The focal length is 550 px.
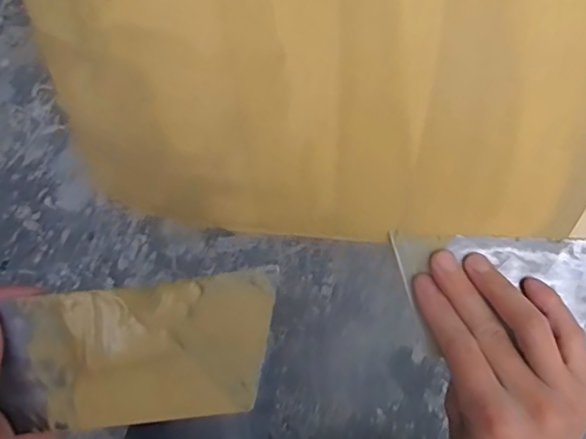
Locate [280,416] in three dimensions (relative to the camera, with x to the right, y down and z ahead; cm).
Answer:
(-2.0, 32.6, 94.2)

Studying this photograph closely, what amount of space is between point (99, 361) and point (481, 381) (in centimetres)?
19.2

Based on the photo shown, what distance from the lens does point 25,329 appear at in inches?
9.40

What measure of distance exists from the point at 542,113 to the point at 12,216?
1.102m

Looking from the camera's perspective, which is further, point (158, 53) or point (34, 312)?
point (158, 53)

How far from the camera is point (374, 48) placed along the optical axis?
24.3cm

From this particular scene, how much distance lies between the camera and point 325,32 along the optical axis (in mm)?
240

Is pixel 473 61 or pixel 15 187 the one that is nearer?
pixel 473 61

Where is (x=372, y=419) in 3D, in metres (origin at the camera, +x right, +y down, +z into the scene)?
(0.133, 0.331, 0.933)

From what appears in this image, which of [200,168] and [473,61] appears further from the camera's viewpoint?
[200,168]

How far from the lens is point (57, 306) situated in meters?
0.230

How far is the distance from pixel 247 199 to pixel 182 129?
0.059m

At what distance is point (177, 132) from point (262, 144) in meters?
0.047

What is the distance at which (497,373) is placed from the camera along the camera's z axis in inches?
11.71

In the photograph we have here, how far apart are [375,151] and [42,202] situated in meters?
1.008

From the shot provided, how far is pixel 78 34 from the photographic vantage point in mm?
276

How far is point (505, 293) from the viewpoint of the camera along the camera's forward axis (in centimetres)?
31.3

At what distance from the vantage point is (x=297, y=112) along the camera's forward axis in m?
0.269

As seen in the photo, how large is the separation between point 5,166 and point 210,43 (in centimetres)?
108.8

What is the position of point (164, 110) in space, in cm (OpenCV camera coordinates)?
(-6.6, -5.7, 28.7)

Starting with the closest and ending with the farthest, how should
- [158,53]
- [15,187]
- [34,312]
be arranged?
[34,312] → [158,53] → [15,187]

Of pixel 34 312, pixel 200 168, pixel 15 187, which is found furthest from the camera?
pixel 15 187

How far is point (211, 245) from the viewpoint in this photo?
1069 mm
